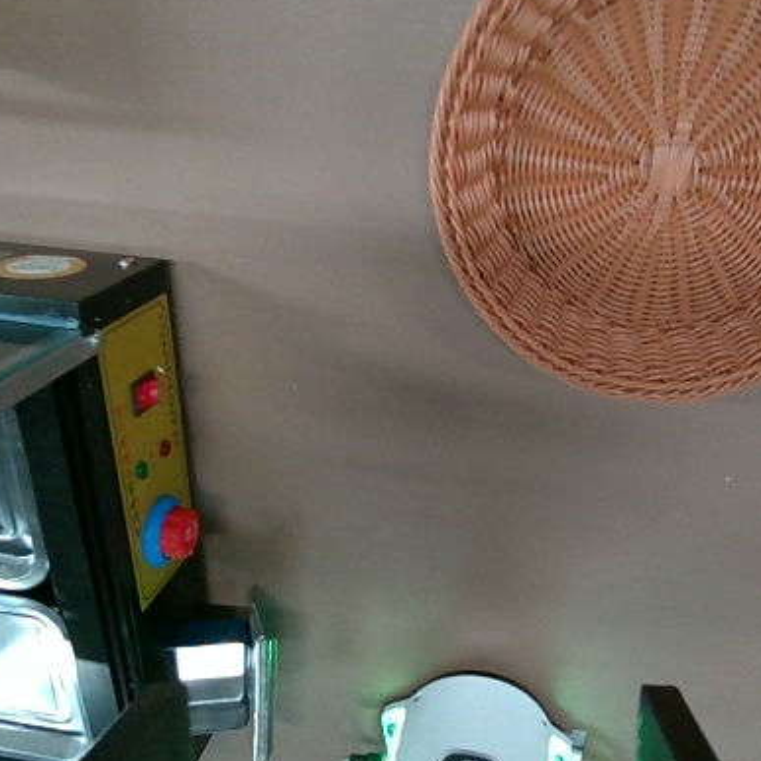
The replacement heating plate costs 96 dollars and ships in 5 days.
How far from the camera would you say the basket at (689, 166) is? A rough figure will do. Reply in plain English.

Depth: 49 centimeters.

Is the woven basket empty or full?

Empty

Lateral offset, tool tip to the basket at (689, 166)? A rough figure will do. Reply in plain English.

It's 15 centimeters to the right.

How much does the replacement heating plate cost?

The replacement heating plate costs 96 dollars.

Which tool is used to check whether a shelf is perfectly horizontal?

A spirit level

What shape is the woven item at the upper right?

Round, like a shallow bowl

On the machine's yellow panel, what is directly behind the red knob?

A blue ring

